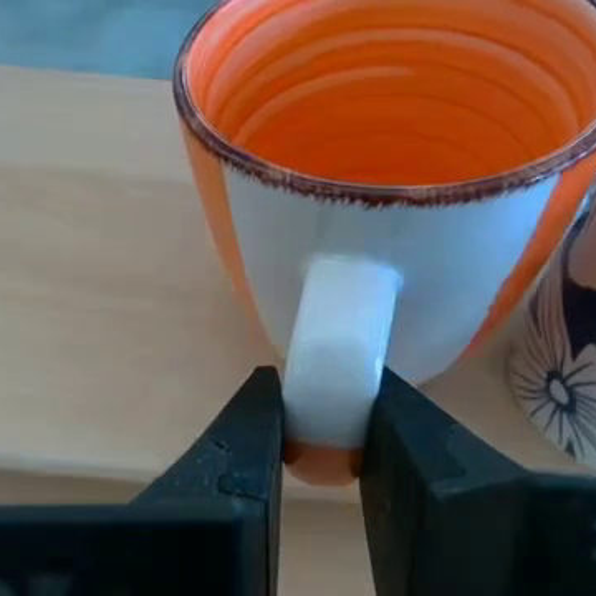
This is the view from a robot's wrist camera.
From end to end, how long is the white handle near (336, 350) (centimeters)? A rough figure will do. 3
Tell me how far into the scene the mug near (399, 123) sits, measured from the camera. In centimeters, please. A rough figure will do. 15
